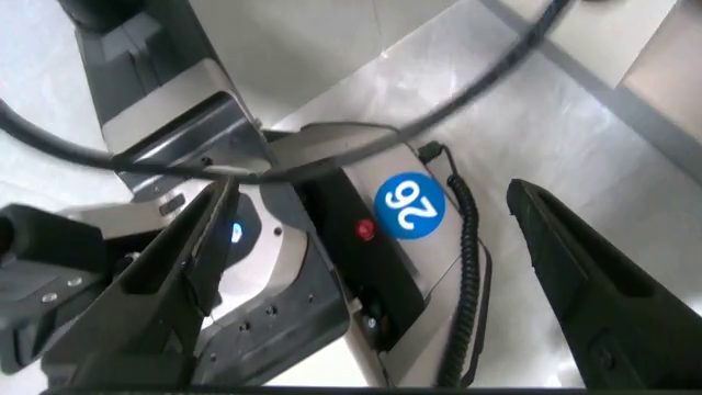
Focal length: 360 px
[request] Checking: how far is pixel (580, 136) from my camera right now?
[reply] I'd say 69.3 cm.
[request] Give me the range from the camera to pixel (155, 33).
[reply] Maybe 47.5 cm.
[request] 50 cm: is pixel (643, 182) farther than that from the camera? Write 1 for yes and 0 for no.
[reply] 1
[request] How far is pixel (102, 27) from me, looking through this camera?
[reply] Pixel (102, 27) sits about 48.5 cm away.
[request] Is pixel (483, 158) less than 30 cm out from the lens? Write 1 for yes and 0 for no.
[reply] 0
